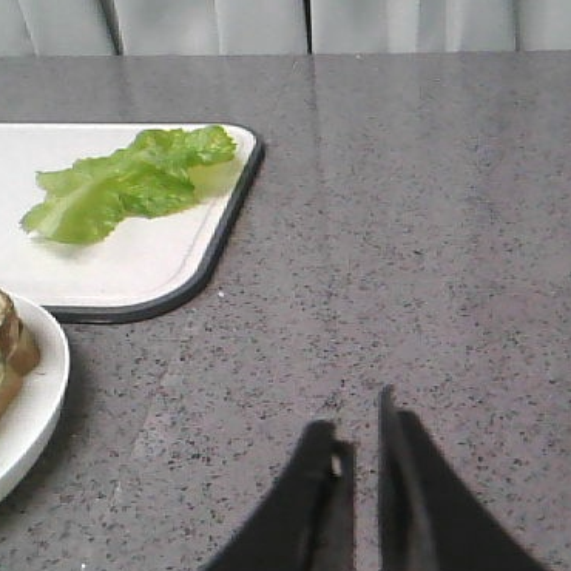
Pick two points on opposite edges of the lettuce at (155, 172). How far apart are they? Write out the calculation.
True span: about 14.3 cm
Opposite edges: (20, 222), (233, 144)
Apparent span = sqrt((233 - 20)^2 + (222 - 144)^2) = 227 px
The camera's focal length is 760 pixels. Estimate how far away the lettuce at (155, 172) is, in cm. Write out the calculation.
Distance from the camera = focal length * true span / apparent span = 760 * 14.3 / 227 = 47.9 cm
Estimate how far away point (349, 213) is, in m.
0.489
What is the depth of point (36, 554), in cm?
28.8
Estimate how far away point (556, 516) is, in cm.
29.3
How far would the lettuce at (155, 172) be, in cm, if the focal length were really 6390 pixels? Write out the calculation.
Distance from the camera = focal length * true span / apparent span = 6390 * 14.3 / 227 = 402.5 cm
